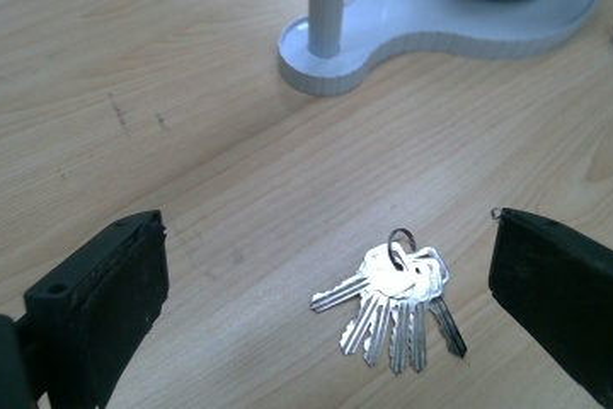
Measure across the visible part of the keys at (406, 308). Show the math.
Actual size: about 6.3 cm
Edge pixels: (344, 355), (448, 278)
Apparent size = sqrt((448 - 344)^2 + (355 - 278)^2) = 129 px
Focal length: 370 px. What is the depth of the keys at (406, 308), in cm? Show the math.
Depth = focal length * actual size / apparent size = 370 * 6.3 / 129 = 18.1 cm
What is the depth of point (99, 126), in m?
0.222
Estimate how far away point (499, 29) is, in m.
0.237
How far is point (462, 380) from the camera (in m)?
0.162
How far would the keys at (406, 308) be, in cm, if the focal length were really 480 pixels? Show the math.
Depth = focal length * actual size / apparent size = 480 * 6.3 / 129 = 23.4 cm
